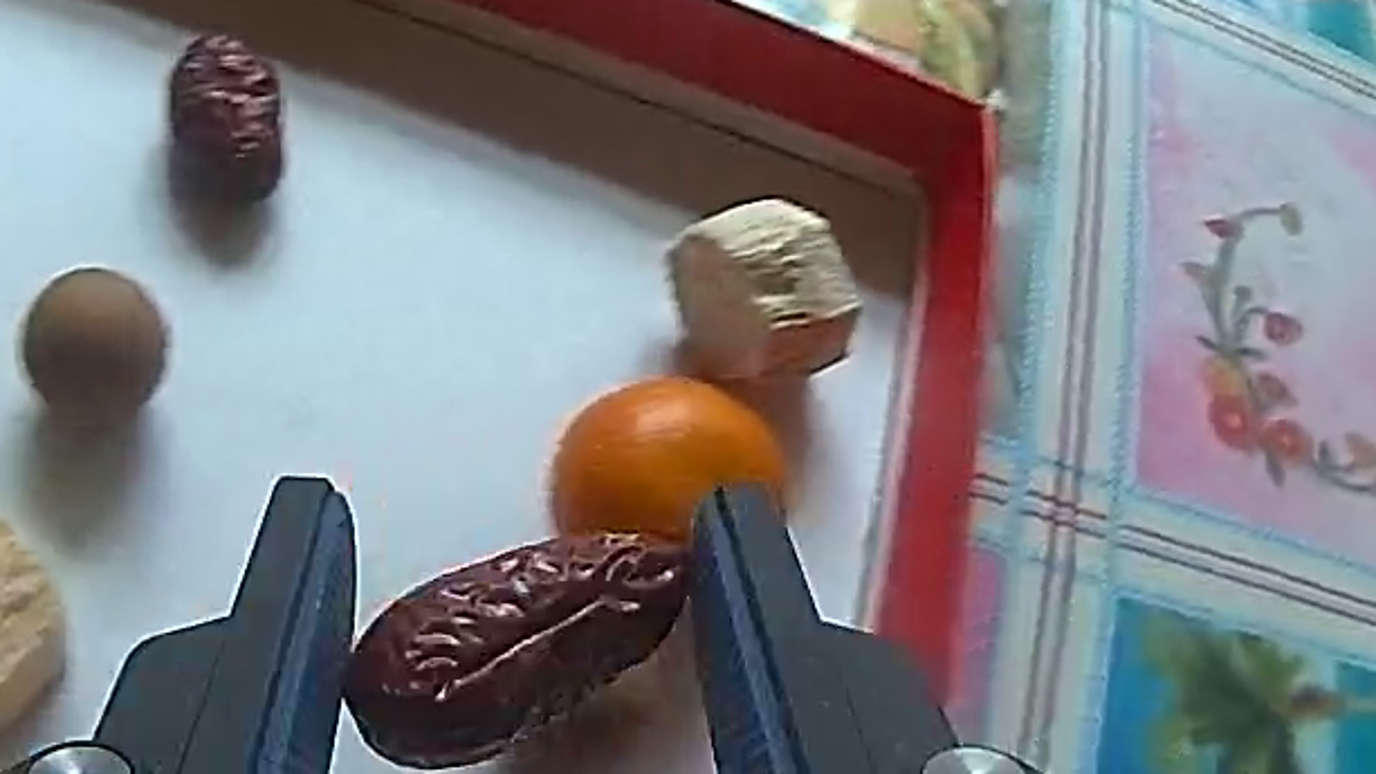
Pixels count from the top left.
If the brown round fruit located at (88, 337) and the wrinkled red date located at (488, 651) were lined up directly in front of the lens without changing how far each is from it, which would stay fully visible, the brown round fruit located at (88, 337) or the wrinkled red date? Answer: the wrinkled red date
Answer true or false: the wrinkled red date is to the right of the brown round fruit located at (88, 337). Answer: true
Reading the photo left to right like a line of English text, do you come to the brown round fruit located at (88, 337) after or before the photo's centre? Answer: before
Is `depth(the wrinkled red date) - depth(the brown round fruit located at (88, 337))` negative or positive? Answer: negative
